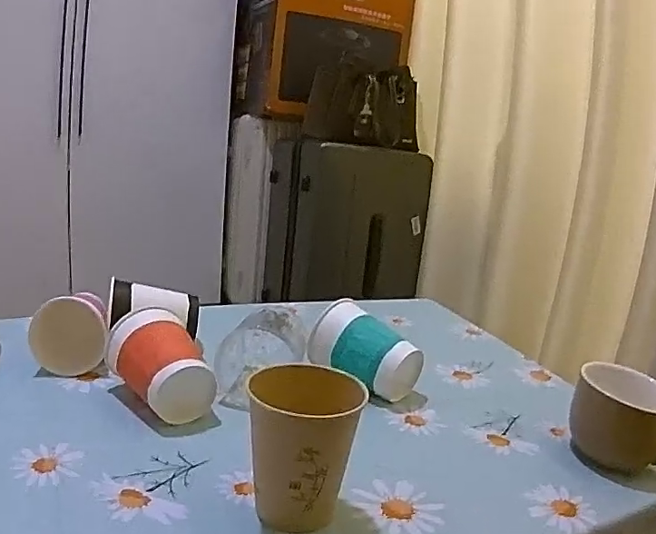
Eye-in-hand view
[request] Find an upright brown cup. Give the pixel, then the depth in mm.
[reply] column 305, row 457, 293 mm
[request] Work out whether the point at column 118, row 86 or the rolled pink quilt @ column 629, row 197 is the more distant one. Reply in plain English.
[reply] There isn't a rolled pink quilt in this view.
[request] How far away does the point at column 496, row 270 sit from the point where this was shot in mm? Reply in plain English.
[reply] Around 1398 mm.
